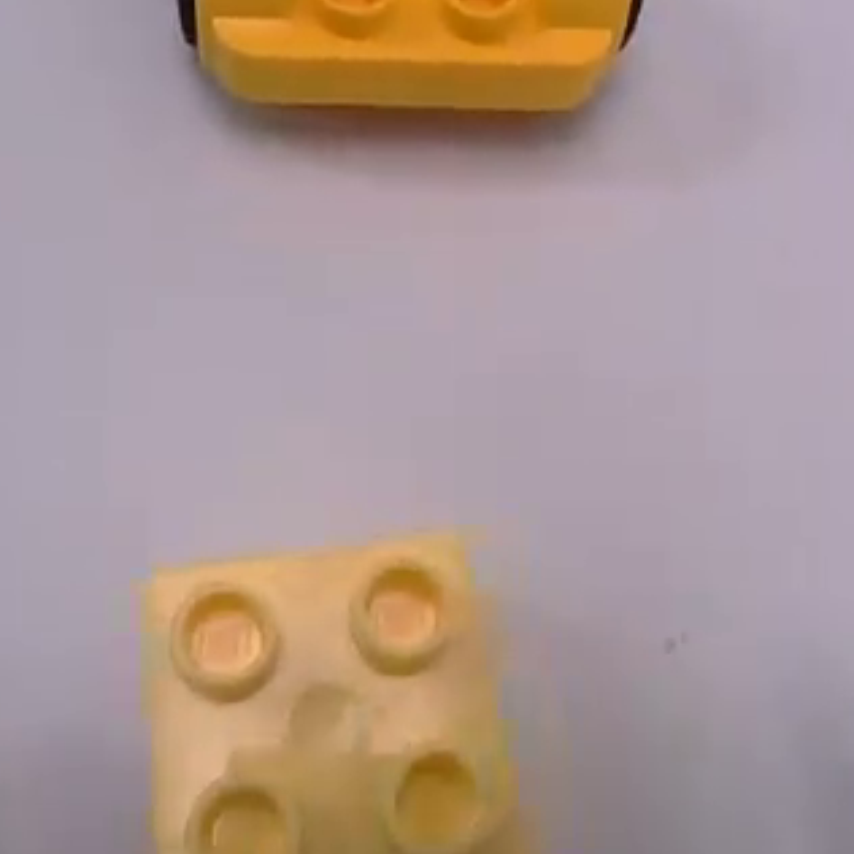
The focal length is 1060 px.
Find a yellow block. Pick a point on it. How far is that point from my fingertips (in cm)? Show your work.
Where the fingertips would meet: pixel (378, 687), depth: about 9.5 cm
Yellow block: pixel (333, 787), depth: about 9.0 cm
Forward = object depth - fingertip depth = 9.0 - 9.5 = -0.5 cm
Right of the fingertips: about -0.4 cm
Down from the fingertips: about 0.7 cm
Distance = sqrt(forward^2 + right^2 + down^2) = sqrt((-0.5)^2 + (-0.4)^2 + 0.7^2) = 0.9 cm
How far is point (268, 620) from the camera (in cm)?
9.5
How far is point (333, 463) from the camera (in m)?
0.126
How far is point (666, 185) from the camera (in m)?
0.148
